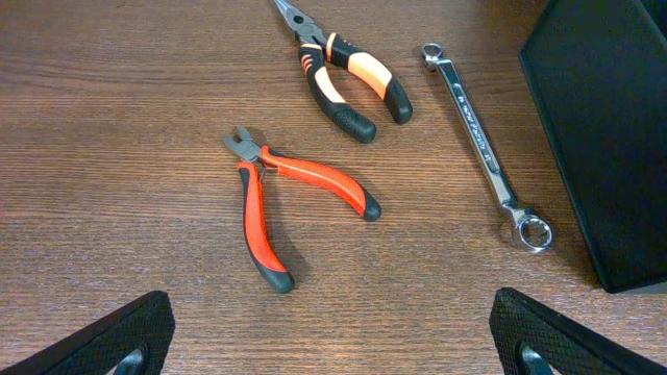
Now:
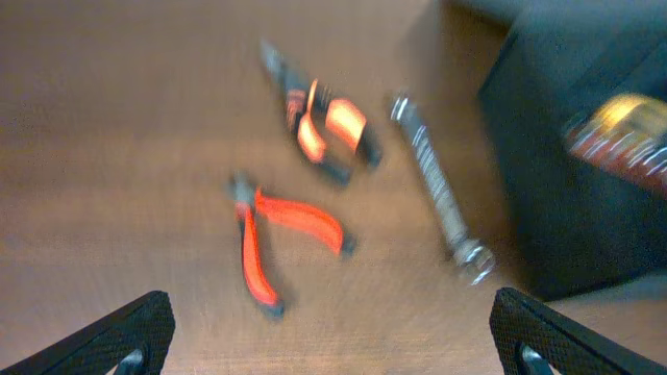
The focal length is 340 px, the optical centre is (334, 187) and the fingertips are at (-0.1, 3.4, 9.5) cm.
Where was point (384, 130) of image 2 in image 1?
[413, 87]
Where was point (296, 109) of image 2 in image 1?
[311, 64]
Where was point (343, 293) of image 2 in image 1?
[366, 267]
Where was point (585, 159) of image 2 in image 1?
out of view
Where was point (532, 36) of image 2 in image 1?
out of view
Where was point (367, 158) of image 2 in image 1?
[394, 115]
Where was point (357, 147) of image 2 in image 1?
[382, 103]
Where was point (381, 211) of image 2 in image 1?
[414, 173]
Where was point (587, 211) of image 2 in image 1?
out of view
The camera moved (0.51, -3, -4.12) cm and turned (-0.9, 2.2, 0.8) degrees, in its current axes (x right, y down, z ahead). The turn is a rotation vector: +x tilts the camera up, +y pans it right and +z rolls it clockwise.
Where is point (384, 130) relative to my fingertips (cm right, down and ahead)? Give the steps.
In image 1: (413, 87)
Lens distortion: small
Corrected for the turn = (413, 87) rotated by (0.9, -2.2, -0.8) degrees = (398, 81)
Disparity in y = 81 − 130 = -49 px
Pixels from centre = 81 − 187 = -106 px
Depth = (focal length × move down − pixels from centre × move ahead) / disparity = (340 × (-3) − (-106) × (-4.12)) / (-49) = (-1020 − 436.72) / (-49) = -1456.72 / (-49) = 29.7 cm
Right of the camera = (x − centre x) × depth / focal length = (384 − 334) × 29.7 / 340 = 4.4 cm
Down from the camera = (y − centre y) × depth / focal length = (130 − 187) × 29.7 / 340 = -5.0 cm
From the fingertips = (right, down, depth) − fingertips = (4.4, -5.0, 29.7) − (-0.1, 3.4, 9.5) = (4.5, -8.4, 20.2) cm
Between the fingers? no
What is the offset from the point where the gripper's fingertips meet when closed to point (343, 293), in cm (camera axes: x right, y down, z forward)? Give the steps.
In image 1: (366, 267)
Lens distortion: small
Corrected for the turn = (366, 267) rotated by (0.9, -2.2, -0.8) degrees = (354, 261)
Disparity in y = 261 − 293 = -32 px
Pixels from centre = 261 − 187 = 74 px
Depth = (focal length × move down − pixels from centre × move ahead) / disparity = (340 × (-3) − 74 × (-4.12)) / (-32) = (-1020 − (-304.88)) / (-32) = -715.12 / (-32) = 22.3 cm
Right of the camera = (x − centre x) × depth / focal length = (343 − 334) × 22.3 / 340 = 0.6 cm
Down from the camera = (y − centre y) × depth / focal length = (293 − 187) × 22.3 / 340 = 7.0 cm
From the fingertips = (right, down, depth) − fingertips = (0.6, 7.0, 22.3) − (-0.1, 3.4, 9.5) = (0.7, 3.6, 12.8) cm
Between the fingers? no
